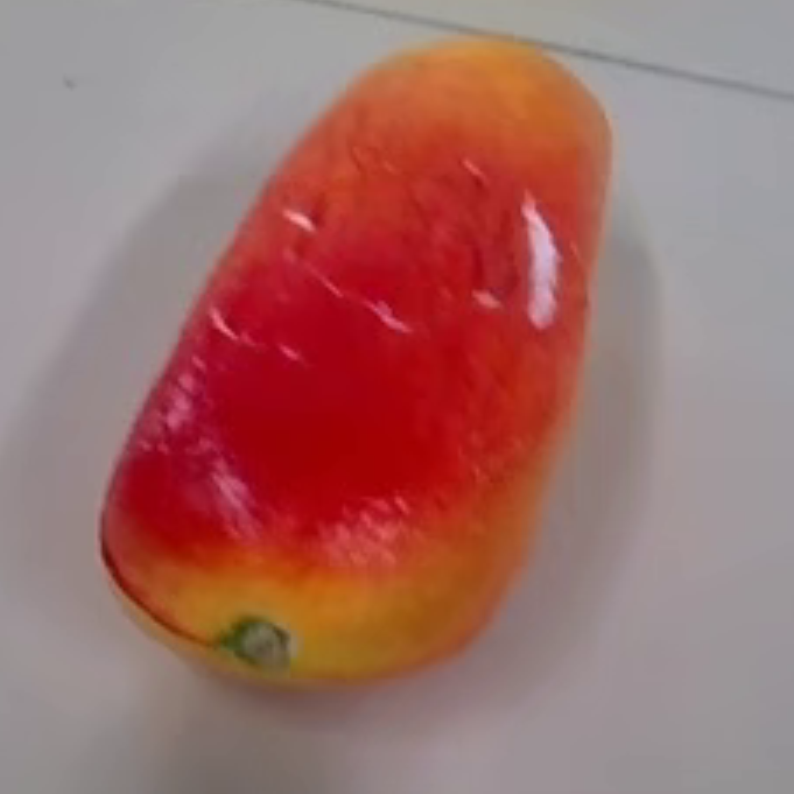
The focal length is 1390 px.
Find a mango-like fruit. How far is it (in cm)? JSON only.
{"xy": [330, 477], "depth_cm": 14.8}
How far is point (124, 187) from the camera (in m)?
0.233
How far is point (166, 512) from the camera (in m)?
0.149
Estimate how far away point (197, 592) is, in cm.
14.7
